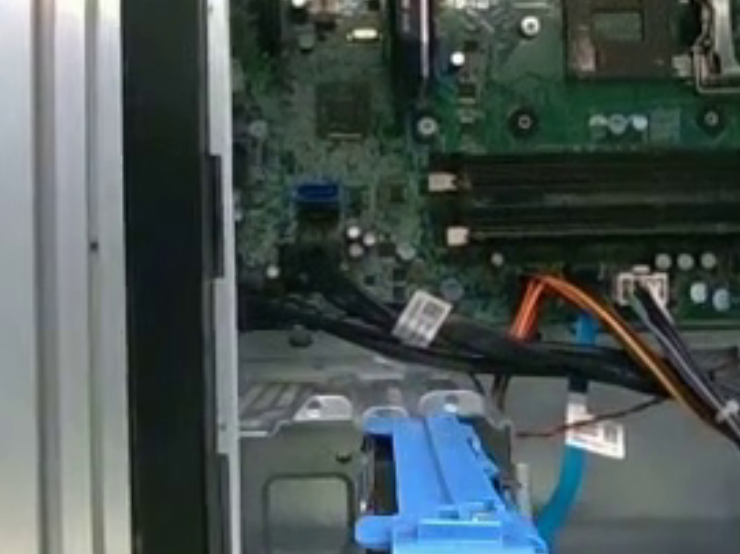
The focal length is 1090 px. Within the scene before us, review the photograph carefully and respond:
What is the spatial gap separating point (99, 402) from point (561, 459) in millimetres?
190

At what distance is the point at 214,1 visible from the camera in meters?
0.28

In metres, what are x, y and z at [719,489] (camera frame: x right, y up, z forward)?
(0.141, -0.086, 0.438)

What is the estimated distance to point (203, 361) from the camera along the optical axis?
0.27m

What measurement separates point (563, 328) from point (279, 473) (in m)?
0.13

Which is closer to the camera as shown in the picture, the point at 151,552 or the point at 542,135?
the point at 151,552

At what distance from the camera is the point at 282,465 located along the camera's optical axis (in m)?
0.44

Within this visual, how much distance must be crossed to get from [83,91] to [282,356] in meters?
0.14

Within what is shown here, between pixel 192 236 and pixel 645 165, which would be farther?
pixel 645 165

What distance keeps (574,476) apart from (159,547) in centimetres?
16.3

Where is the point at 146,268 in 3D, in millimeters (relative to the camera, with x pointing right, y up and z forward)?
(-56, 2, 270)

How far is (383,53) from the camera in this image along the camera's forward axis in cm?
42.6

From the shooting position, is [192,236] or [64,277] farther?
[64,277]

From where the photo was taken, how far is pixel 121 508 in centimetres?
44.2

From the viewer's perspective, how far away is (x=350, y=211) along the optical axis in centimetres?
42.6

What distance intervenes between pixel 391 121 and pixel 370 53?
2.8 centimetres

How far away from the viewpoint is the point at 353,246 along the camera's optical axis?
1.363ft

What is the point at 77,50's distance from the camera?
44.5 cm

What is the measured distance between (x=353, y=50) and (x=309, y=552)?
0.20m

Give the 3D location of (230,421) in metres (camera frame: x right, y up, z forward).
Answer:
(-0.035, -0.037, 0.276)

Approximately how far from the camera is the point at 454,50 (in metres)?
0.43
